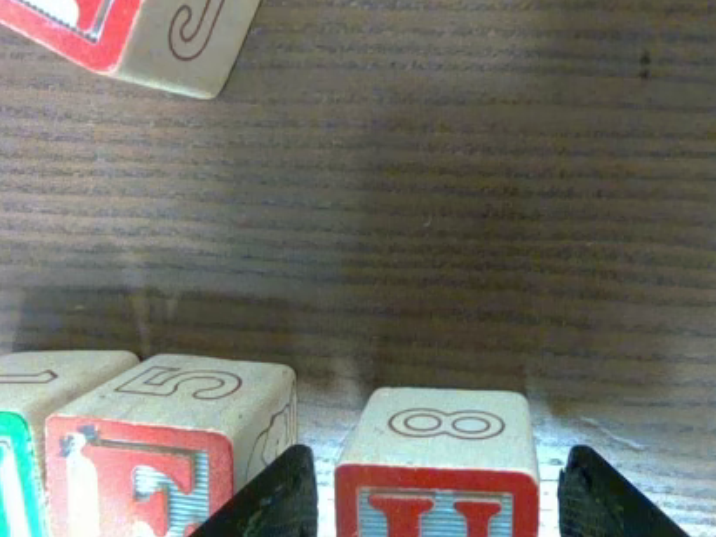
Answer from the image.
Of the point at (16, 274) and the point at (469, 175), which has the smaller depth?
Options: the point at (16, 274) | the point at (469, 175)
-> the point at (469, 175)
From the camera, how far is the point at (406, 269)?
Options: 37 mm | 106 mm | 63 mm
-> 106 mm
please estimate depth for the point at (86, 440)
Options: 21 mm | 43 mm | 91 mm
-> 91 mm
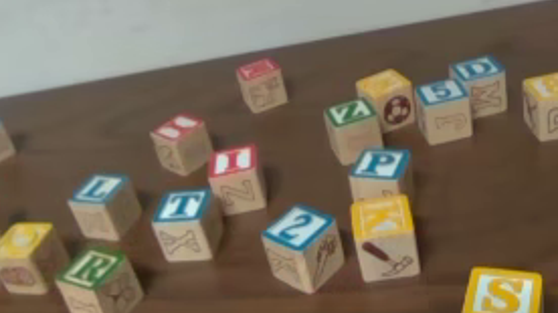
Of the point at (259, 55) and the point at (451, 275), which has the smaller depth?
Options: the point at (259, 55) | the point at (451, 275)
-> the point at (451, 275)
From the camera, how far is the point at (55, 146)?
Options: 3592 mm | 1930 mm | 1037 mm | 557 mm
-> 557 mm
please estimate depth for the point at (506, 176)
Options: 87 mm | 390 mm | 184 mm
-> 390 mm
